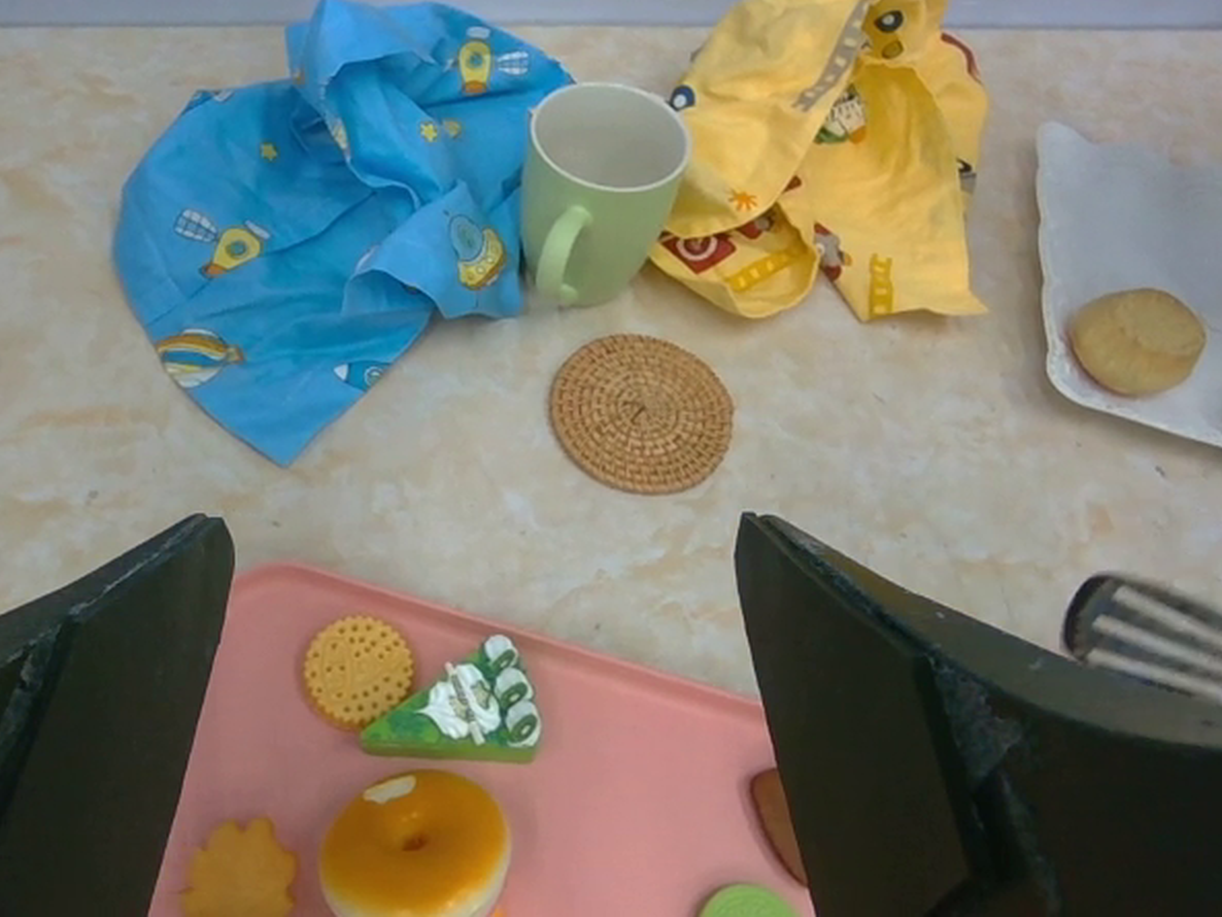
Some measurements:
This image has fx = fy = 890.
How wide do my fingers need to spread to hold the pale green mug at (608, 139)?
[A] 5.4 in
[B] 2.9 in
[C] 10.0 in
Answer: [B]
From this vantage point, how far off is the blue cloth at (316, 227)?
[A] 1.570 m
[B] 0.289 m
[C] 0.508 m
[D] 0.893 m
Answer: [C]
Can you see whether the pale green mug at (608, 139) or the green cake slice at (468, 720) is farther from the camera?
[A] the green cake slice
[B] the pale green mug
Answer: [B]
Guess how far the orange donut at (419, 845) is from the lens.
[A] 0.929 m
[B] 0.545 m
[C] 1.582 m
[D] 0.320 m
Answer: [D]
